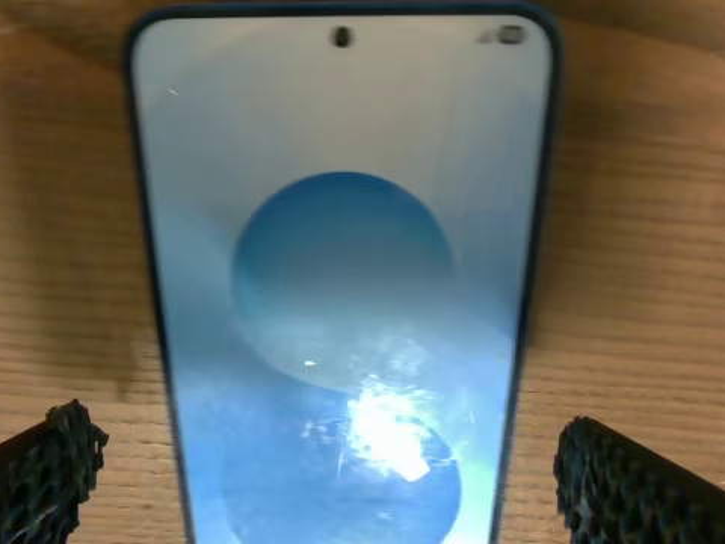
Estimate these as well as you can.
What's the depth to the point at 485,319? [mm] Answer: Depth: 101 millimetres.
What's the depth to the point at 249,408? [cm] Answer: It's about 10.3 centimetres away.
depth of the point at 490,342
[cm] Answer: Maybe 10.3 centimetres.
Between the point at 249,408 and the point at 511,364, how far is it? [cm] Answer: 5.6 centimetres or so.
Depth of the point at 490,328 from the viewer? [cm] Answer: I'd estimate 10.2 centimetres.
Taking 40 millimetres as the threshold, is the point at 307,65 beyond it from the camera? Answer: Yes
